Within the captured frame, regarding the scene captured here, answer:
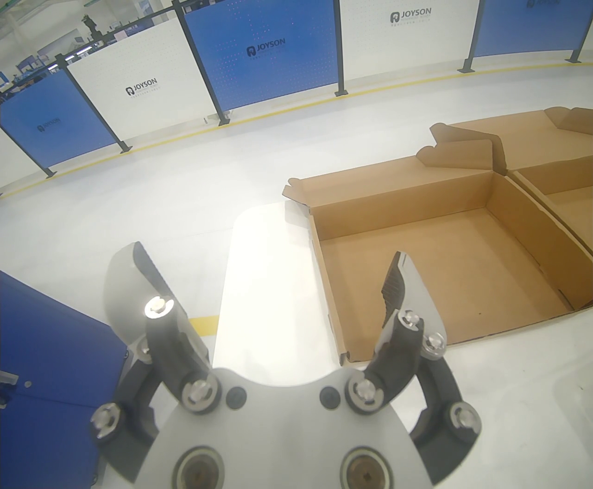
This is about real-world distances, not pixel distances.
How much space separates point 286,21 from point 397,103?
1.271 m

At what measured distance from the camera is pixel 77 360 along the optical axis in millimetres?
677

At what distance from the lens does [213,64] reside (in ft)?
6.800

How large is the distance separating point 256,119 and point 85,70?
5.982 feet

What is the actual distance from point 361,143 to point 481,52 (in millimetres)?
2162

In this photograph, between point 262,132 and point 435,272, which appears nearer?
point 435,272

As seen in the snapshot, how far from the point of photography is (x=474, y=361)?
247mm

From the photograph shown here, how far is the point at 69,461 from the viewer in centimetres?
57.5

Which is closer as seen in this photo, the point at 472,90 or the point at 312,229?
the point at 312,229

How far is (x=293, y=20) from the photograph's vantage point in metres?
1.855

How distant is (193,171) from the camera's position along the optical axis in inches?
80.18

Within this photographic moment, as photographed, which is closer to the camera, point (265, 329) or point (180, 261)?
point (265, 329)

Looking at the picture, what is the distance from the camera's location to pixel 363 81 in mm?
2426

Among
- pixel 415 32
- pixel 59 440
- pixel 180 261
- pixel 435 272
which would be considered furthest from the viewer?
pixel 415 32

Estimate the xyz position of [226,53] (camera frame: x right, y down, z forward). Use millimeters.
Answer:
(-574, -1843, 2016)

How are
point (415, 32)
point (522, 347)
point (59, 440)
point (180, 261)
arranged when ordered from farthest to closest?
point (415, 32), point (180, 261), point (59, 440), point (522, 347)

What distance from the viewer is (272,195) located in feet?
5.069

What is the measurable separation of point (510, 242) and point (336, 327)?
13.16 inches

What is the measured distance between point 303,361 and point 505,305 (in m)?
0.280

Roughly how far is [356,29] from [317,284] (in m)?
2.801

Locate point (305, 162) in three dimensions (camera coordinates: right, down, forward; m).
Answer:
(0.163, -0.661, 1.691)

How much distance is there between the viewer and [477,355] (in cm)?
25.0

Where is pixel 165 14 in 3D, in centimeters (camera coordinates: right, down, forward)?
(-110.7, -211.0, 190.5)
